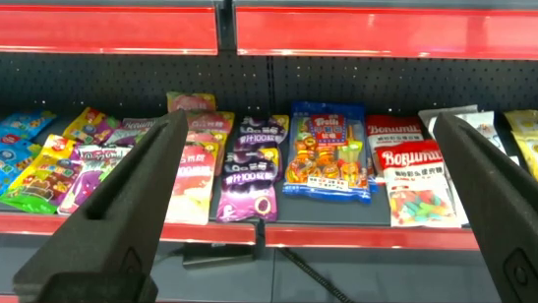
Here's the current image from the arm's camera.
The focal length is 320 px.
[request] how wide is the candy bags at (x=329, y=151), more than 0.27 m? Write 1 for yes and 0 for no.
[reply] 0
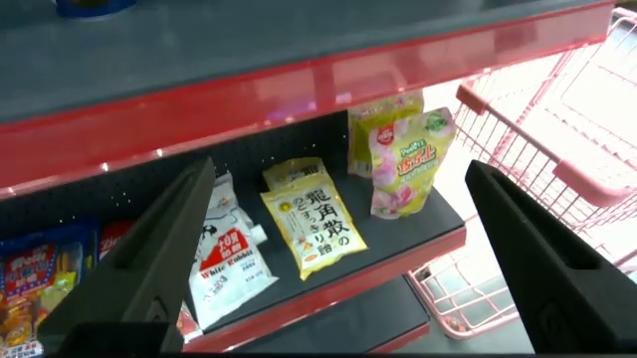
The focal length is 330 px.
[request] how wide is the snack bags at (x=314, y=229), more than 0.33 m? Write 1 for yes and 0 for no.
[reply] 0
